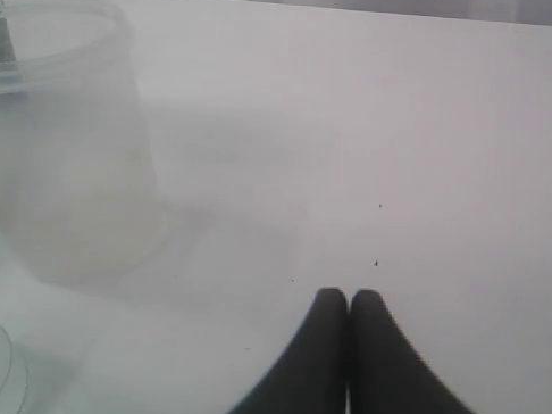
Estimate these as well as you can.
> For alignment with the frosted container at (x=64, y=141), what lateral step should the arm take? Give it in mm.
Left 129 millimeters.
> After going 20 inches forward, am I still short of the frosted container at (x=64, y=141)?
No.
